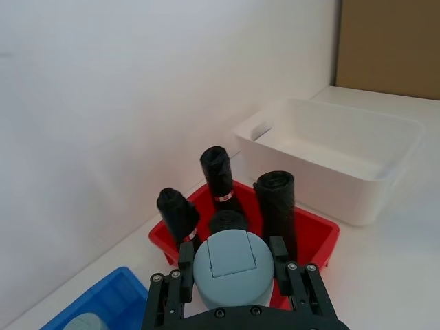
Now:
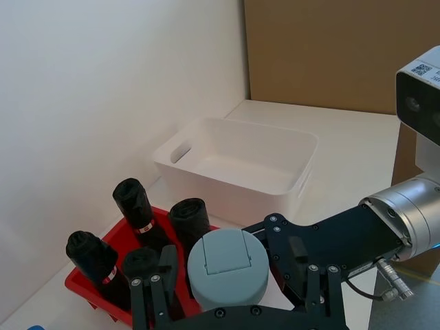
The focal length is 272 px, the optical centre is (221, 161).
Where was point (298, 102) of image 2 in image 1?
[392, 91]
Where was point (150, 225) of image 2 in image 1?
[229, 195]
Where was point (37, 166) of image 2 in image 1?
[134, 126]
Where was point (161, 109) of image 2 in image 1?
[246, 86]
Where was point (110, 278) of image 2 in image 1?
[190, 238]
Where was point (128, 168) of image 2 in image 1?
[209, 141]
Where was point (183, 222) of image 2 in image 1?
[270, 192]
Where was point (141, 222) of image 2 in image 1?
[222, 190]
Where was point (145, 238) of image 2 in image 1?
[225, 206]
